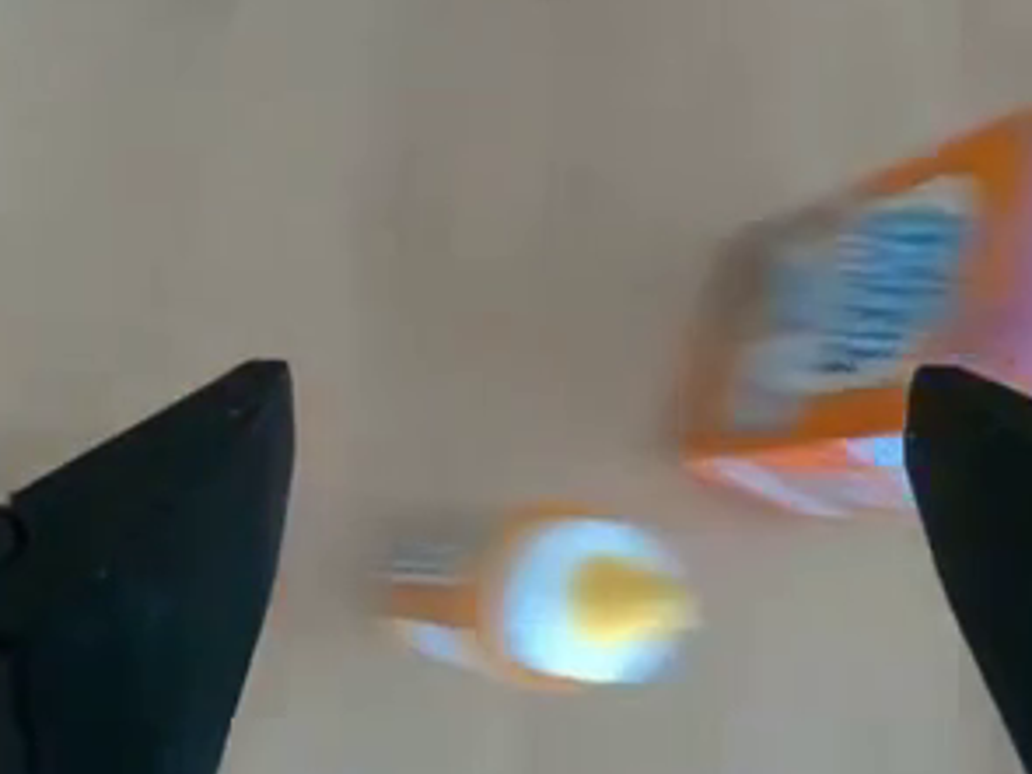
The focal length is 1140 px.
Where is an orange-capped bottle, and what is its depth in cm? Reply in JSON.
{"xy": [564, 597], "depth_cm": 19.2}
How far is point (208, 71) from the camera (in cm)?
29.6
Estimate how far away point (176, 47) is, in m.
0.29
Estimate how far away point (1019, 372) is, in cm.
20.4
